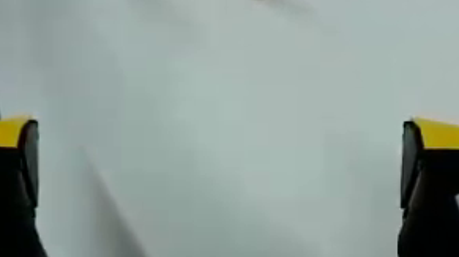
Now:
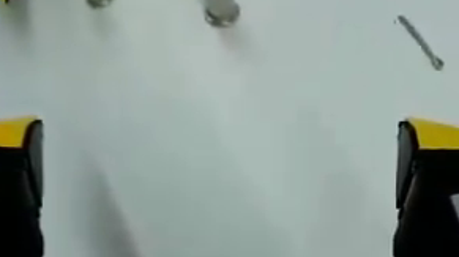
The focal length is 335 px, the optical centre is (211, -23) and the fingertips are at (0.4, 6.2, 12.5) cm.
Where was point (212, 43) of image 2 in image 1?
[260, 11]
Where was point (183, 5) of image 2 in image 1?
out of view
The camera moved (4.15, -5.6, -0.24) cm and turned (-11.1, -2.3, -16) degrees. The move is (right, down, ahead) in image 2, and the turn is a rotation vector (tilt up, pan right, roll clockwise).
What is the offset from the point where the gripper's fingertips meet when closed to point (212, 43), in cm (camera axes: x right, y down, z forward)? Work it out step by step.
Match in image 1: (260, 11)
Lens distortion: small
Corrected for the turn = (260, 11) rotated by (11.1, 2.3, 16) degrees = (271, -39)
Disparity in y = -39 − 43 = -82 px
Pixels from centre = -39 − (-23) = -16 px
Depth = (focal length × move down − pixels from centre × move ahead) / disparity = (335 × (-5.6) − (-16) × (-0.24)) / (-82) = (-1876 − 3.84) / (-82) = -1879.84 / (-82) = 22.9 cm
Right of the camera = (x − centre x) × depth / focal length = (212 − 211) × 22.9 / 335 = 0.1 cm
Down from the camera = (y − centre y) × depth / focal length = (43 − (-23)) × 22.9 / 335 = 4.5 cm
Offset = (right, down, depth) − fingertips = (0.1, 4.5, 22.9) − (0.4, 6.2, 12.5) = (-0.3, -1.7, 10.4) cm
Between the fingers? no
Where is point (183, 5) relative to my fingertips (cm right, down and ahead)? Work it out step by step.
Match in image 1: out of view, so can't triangulate
Depth by eye ≈ 25.6 cm
Right of the camera = (x − centre x) × depth / focal length = (183 − 211) × 25.6 / 335 = -2.1 cm
Down from the camera = (y − centre y) × depth / focal length = (5 − (-23)) × 25.6 / 335 = 2.1 cm
Offset = (right, down, depth) − fingertips = (-2.1, 2.1, 25.6) − (0.4, 6.2, 12.5) = (-2.5, -4.1, 13.1) cm
Between the fingers? no
